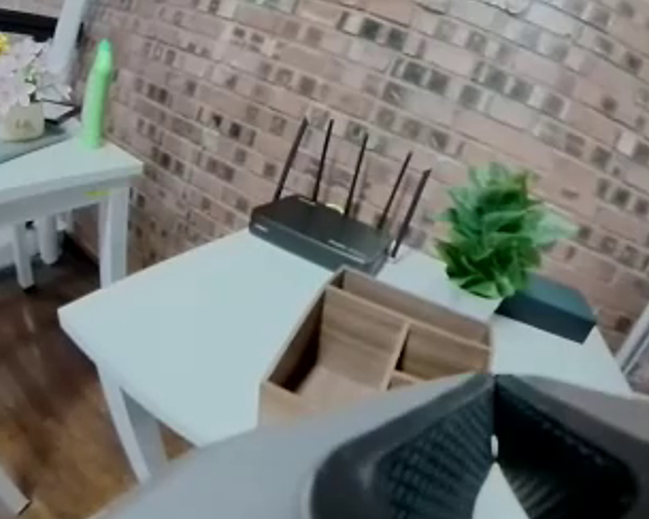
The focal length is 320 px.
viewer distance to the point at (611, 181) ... 0.491 m.
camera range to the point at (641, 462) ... 0.034 m.
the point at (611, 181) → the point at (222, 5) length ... 1.139 m.
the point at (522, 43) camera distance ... 0.499 m.
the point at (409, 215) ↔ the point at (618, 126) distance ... 0.514 m.
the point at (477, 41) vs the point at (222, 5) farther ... The point at (222, 5).
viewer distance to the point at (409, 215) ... 0.618 m.
